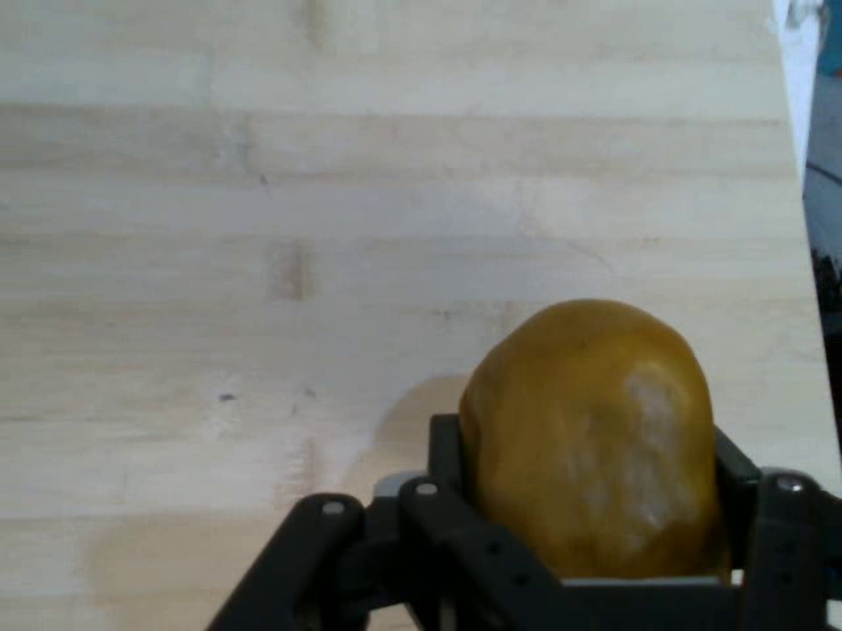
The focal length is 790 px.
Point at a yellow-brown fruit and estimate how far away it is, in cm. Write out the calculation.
Location: (586, 413)
Edges: (466, 459), (713, 430)
Size in pixels = √((713 - 466)² + (459 - 430)²) = 249 px
Physical size ≈ 4.9 cm
Depth = focal length · physical size / size in pixels = 790 · 4.9 / 249 = 15.5 cm
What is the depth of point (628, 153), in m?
0.311
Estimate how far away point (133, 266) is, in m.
0.279
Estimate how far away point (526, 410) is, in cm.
15.6
